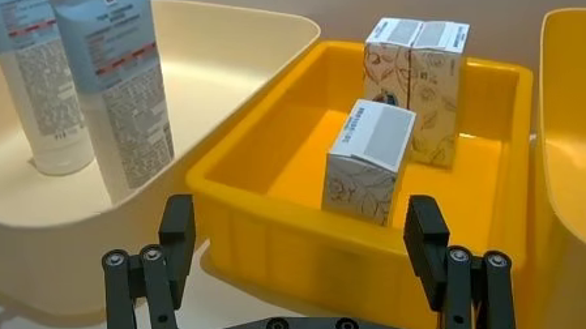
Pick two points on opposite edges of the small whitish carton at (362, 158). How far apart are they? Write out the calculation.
Actual size: about 3.4 cm
Endpoints: (330, 150), (399, 168)
Size in pixels = sqrt((399 - 330)^2 + (168 - 150)^2) = 71 px
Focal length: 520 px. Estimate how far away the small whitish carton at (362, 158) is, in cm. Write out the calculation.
Depth = focal length * actual size / size in pixels = 520 * 3.4 / 71 = 24.9 cm
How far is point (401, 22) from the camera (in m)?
0.417
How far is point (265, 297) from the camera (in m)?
0.307
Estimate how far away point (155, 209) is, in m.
0.288
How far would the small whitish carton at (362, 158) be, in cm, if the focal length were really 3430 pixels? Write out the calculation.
Depth = focal length * actual size / size in pixels = 3430 * 3.4 / 71 = 164.3 cm
